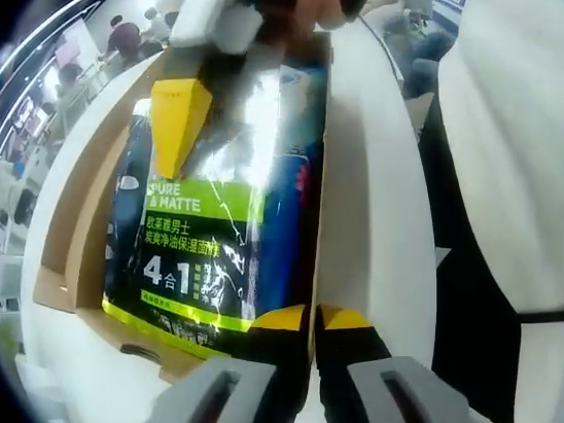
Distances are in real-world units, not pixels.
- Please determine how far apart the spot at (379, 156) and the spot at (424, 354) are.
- ~0.18 m
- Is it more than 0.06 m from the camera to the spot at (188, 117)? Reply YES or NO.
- YES
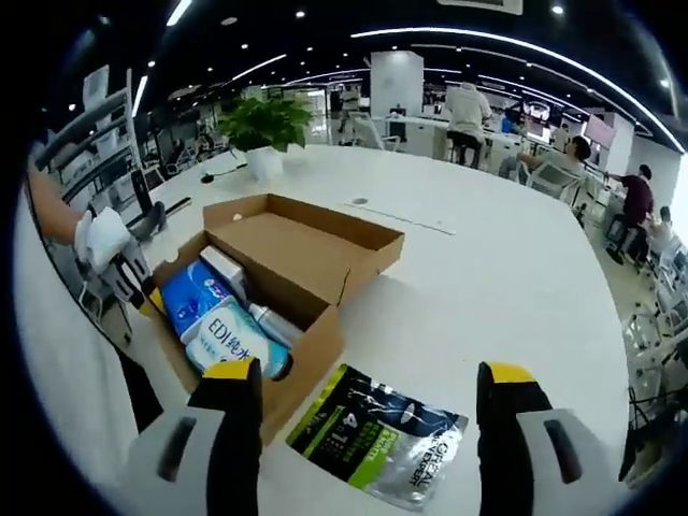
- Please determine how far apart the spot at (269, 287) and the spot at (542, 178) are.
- ~2.37 m
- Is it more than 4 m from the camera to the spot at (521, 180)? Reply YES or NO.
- NO
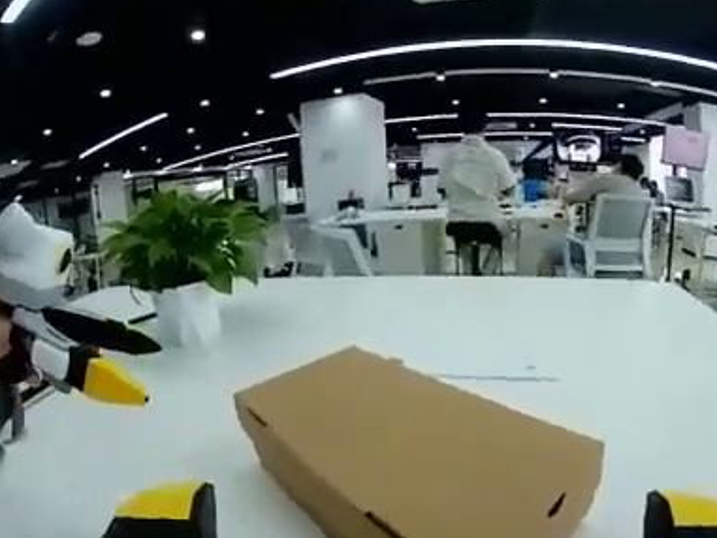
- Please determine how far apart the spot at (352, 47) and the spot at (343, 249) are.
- ~3.69 m
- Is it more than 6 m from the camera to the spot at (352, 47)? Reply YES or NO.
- NO
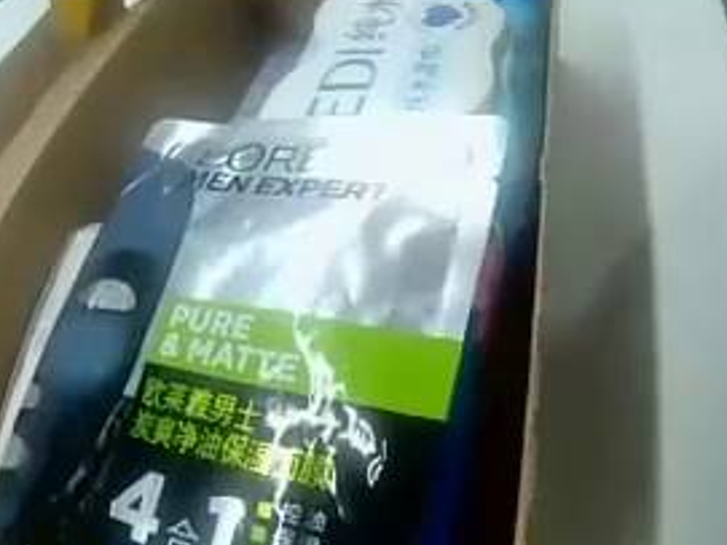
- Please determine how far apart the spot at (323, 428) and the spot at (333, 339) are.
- ~0.02 m
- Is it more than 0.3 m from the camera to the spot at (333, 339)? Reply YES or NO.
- NO
